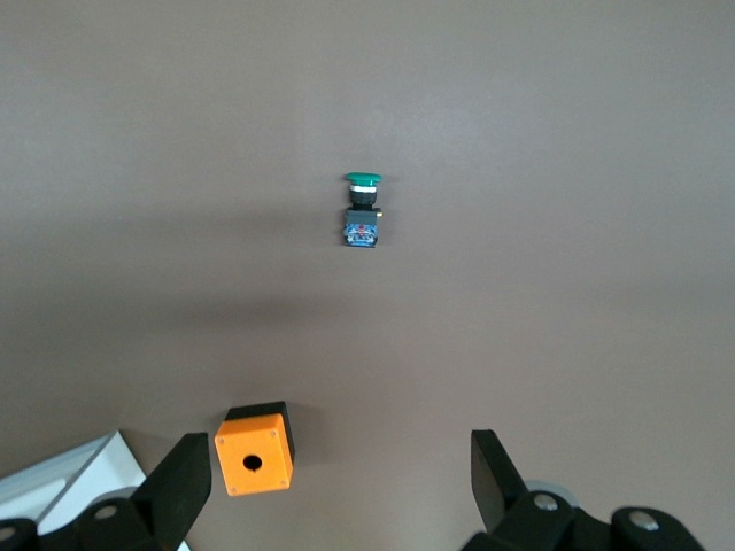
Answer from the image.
[INFO] the spot at (658, 335) depth value: 552 mm
[INFO] distance from the spot at (658, 335) to the spot at (689, 87): 290 mm
[INFO] direct distance the spot at (103, 333)–the spot at (246, 162): 268 mm
[INFO] the spot at (397, 77) z distance from camera: 470 mm
[INFO] the spot at (246, 162) camera distance: 485 mm
[INFO] the spot at (551, 218) camera distance: 512 mm
[INFO] the spot at (351, 45) distance from viewpoint: 461 mm
